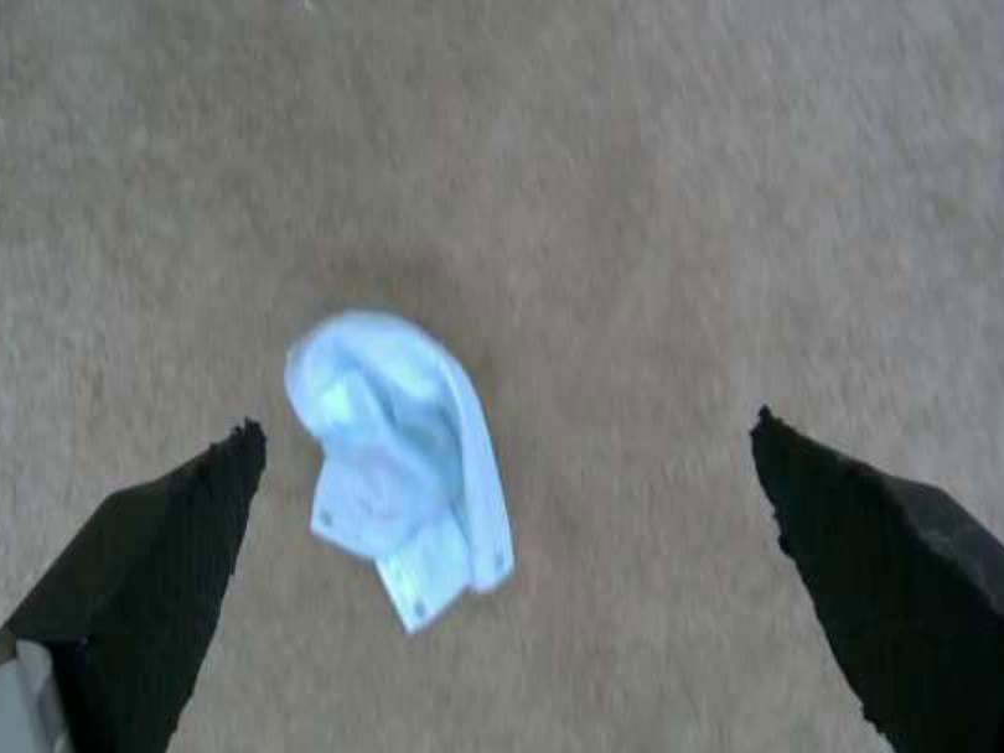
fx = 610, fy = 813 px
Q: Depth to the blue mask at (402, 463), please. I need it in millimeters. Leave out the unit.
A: 274
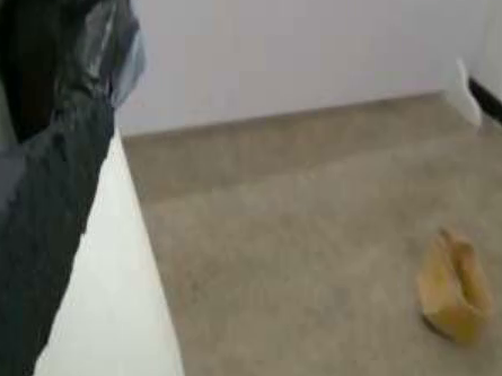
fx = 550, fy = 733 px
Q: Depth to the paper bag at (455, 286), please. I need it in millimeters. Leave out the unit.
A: 965
